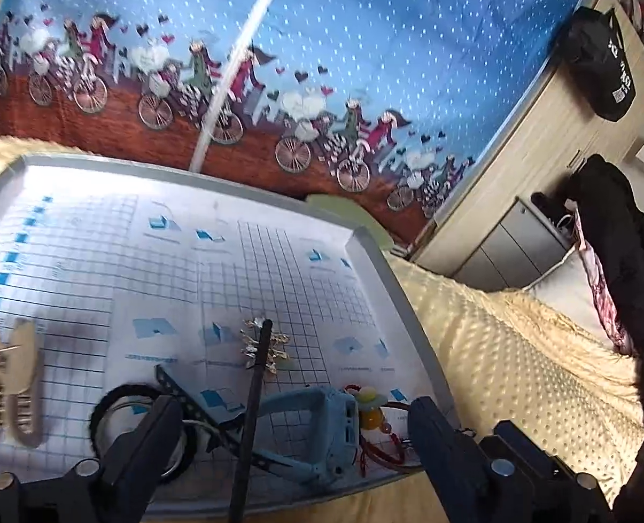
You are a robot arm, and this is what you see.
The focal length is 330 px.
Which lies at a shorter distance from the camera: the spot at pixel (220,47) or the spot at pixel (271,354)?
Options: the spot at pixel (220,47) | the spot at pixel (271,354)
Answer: the spot at pixel (271,354)
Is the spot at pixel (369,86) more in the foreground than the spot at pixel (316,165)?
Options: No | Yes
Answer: Yes
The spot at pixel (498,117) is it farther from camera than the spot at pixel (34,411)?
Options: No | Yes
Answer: Yes
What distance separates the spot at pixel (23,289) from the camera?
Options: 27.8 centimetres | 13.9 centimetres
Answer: 13.9 centimetres
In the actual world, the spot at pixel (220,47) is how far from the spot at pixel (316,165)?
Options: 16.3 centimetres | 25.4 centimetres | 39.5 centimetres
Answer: 39.5 centimetres
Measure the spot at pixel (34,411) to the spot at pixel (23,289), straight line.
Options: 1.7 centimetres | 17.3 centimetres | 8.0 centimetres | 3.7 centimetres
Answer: 8.0 centimetres
